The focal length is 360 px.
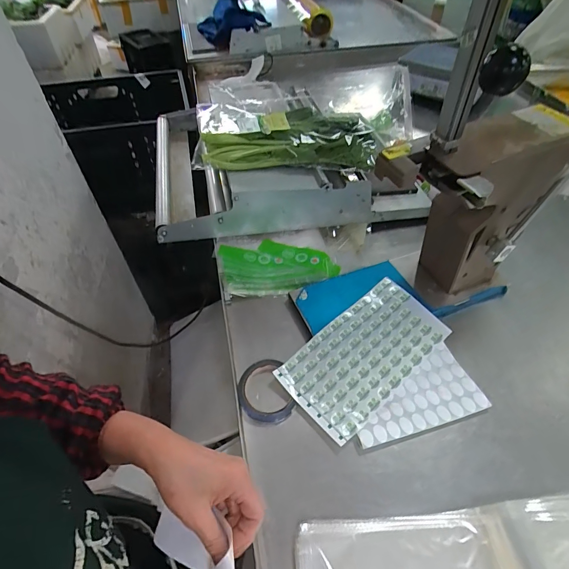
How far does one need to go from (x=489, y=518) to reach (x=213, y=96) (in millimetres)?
877

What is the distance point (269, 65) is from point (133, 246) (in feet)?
2.308

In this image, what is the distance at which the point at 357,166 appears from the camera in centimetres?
71.5

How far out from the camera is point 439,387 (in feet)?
1.796

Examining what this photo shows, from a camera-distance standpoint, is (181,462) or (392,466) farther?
(392,466)

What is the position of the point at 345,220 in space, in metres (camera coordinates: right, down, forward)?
(0.122, -0.129, 0.726)

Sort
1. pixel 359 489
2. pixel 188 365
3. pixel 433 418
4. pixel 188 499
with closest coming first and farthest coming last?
pixel 188 499, pixel 359 489, pixel 433 418, pixel 188 365

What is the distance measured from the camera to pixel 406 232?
0.763 m

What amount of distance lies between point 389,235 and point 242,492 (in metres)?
0.582

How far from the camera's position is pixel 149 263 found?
1122 millimetres

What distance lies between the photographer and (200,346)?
126.6 cm

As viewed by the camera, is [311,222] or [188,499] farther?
[311,222]

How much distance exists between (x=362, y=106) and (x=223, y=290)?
81.2 cm

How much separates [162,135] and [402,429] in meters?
0.720

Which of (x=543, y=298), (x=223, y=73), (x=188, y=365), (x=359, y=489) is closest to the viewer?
(x=359, y=489)

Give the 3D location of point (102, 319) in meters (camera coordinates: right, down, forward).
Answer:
(-0.461, 0.088, 0.918)

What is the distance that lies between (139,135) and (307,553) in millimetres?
854

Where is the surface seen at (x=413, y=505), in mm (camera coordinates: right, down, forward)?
(162, 277, 454)

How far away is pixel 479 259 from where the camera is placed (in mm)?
591

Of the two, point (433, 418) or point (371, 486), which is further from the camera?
point (433, 418)

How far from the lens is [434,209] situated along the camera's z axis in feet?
1.923

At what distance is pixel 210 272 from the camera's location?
1166mm

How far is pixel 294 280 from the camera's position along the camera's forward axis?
2.148ft
